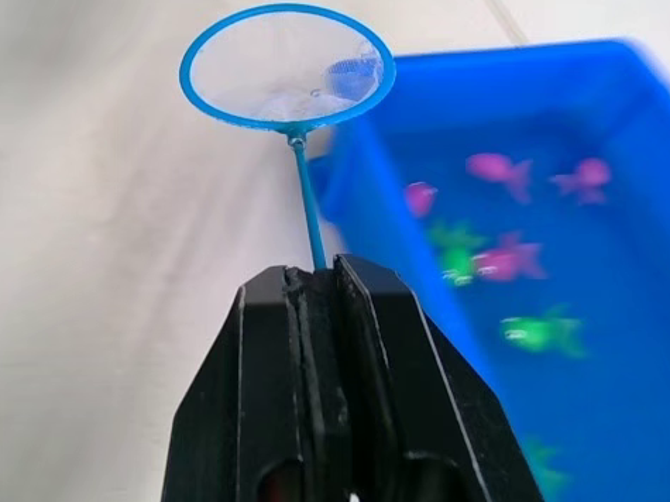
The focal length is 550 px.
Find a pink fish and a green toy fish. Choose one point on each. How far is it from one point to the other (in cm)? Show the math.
Pink fish: pixel (490, 167), depth ≈ 32.3 cm
Green toy fish: pixel (549, 332), depth ≈ 26.8 cm
Difference in the image plane ≈ 8.7 cm
Depth difference = 32.3 - 26.8 = 5.5 cm
Straight-line distance = sqrt(difference in the image plane^2 + depth difference^2) = sqrt(8.7^2 + 5.5^2) = 10.3 cm
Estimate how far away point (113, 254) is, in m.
0.29
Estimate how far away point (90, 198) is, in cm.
31.0
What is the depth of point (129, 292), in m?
0.28
